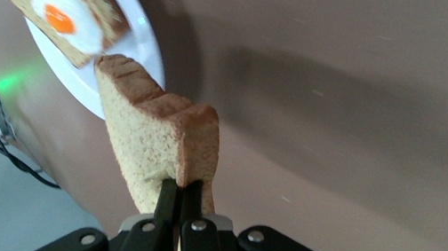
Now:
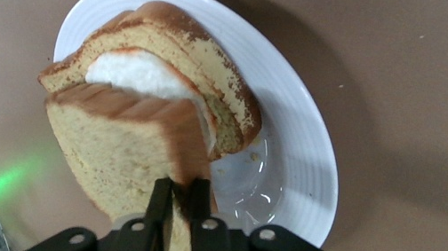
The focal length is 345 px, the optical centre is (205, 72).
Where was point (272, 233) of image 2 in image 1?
on the gripper
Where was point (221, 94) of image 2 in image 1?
out of view
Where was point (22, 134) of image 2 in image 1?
[12, 39]
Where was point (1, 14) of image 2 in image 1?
out of view
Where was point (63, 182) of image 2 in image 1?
[42, 76]
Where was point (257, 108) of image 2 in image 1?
[122, 13]
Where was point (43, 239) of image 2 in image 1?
[35, 124]
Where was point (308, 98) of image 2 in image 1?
[140, 5]
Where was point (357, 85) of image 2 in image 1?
[181, 2]
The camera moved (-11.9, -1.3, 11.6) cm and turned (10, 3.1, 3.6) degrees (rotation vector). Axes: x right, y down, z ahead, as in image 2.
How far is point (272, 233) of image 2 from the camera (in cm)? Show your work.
Same point in image 1: it moves with the camera, so can't triangulate
Depth by eye ≈ 10.8 cm
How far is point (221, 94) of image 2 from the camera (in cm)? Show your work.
Same point in image 1: out of view, so can't triangulate
Depth by eye ≈ 17.6 cm
